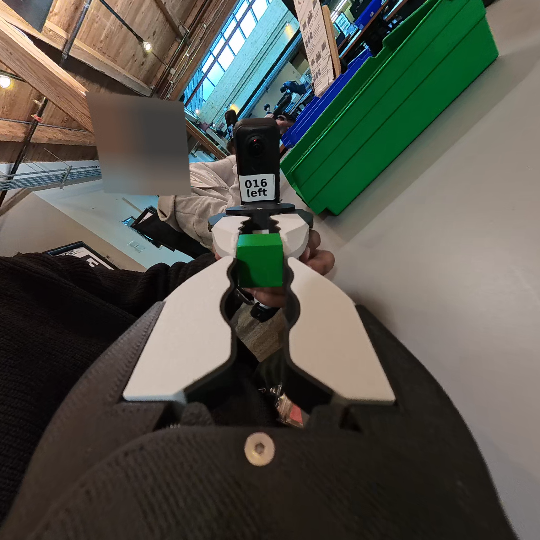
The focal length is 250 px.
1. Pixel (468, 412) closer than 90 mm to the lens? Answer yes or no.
No
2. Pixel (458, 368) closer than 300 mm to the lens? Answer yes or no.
Yes
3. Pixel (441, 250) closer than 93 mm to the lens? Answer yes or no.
No
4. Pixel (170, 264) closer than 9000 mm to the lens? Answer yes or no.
Yes
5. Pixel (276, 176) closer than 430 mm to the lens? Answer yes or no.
Yes
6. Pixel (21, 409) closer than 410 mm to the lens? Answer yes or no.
Yes
